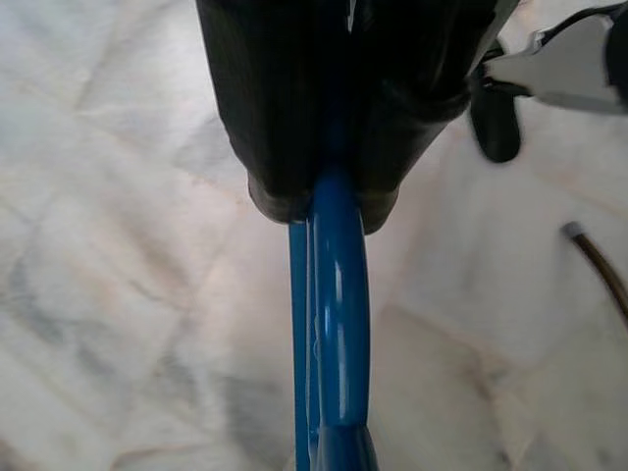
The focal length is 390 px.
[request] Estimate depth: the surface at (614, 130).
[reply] 57.7 cm from the camera.
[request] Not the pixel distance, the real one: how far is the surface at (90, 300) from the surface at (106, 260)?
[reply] Estimated: 7.3 cm.
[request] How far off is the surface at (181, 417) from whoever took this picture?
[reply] Roughly 64.4 cm from the viewpoint.
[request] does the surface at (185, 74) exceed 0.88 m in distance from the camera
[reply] no
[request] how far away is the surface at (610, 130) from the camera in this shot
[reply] 57.8 cm.
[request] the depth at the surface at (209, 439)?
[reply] Estimated at 64.2 cm.
